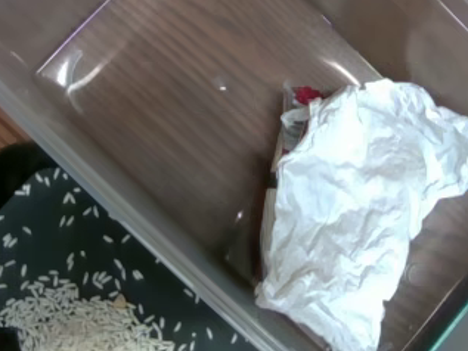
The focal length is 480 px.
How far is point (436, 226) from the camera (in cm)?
32.1
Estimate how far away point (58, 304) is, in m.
0.282
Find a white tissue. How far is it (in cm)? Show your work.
Location: (389, 155)
Opposite edges: (276, 173), (409, 243)
Span in the image = √((409 − 276)² + (243 − 173)²) = 150 px
Physical span ≈ 8.0 cm
Distance from the camera = focal length × physical span ÷ span in the image = 480 × 8.0 ÷ 150 = 25.6 cm
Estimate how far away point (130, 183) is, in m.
0.290
